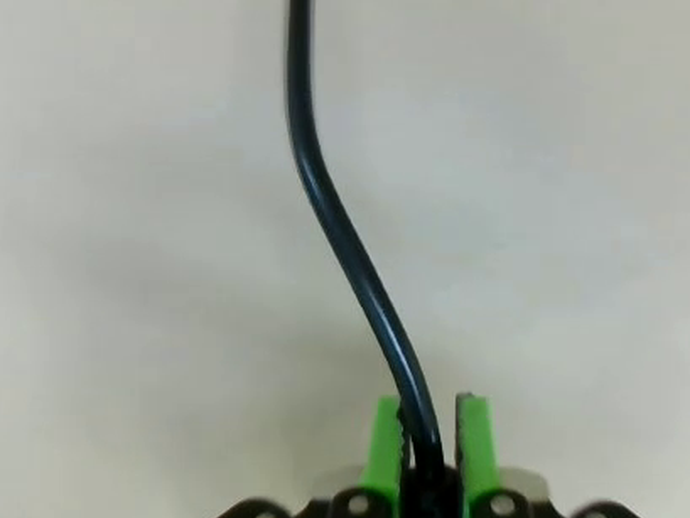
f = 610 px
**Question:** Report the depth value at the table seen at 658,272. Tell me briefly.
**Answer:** The camera is 231 millimetres from the table seen at 658,272.

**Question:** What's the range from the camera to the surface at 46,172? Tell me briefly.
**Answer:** 221 millimetres or so.

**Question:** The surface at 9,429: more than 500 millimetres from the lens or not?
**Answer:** nope

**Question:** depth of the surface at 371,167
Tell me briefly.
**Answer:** Maybe 225 millimetres.

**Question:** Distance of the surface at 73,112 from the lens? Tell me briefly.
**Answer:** Estimated at 219 millimetres.

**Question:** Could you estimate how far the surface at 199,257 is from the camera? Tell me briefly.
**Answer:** Roughly 225 millimetres from the viewpoint.

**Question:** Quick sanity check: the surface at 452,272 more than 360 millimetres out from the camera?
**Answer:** nope

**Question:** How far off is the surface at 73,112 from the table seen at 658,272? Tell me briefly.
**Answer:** Around 246 millimetres.

